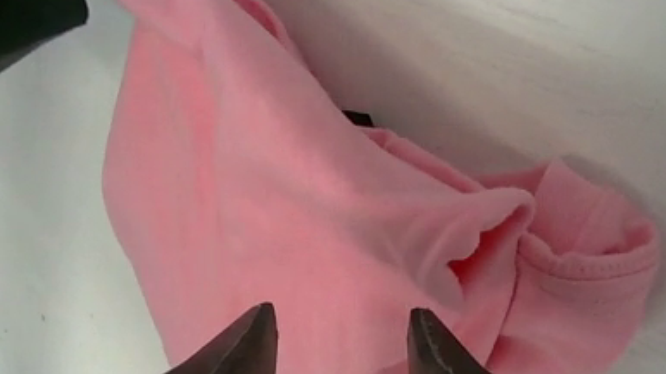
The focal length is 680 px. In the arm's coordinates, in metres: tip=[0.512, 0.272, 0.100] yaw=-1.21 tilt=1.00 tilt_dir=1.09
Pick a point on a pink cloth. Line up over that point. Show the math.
Pink cloth: pixel (249, 197)
Where the gripper would land: (412, 301)
Offset right in the picture ≈ -0.062 m
Offset up in the picture ≈ 0.019 m
Picture right, in the arm's axes = (cos(yaw), sin(yaw)) = (cos(-1.21), sin(-1.21)) = (0.353, -0.936)
Picture up, in the arm's axes = (-sin(yaw), cos(yaw)) = (0.936, 0.353)
Move = offset right × picture right + offset up × picture up = -0.062 × (0.353, -0.936) + 0.019 × (0.936, 0.353) = (-0.004, 0.065) m
New position = tip + move = (0.512, 0.272) + (-0.004, 0.065) = (0.508, 0.337) m
Length of the move = √((-0.004)² + 0.065²) = 0.065 m
Lined up before the move (within 0.02 m)? 0.065 ≥ 0.02, so no
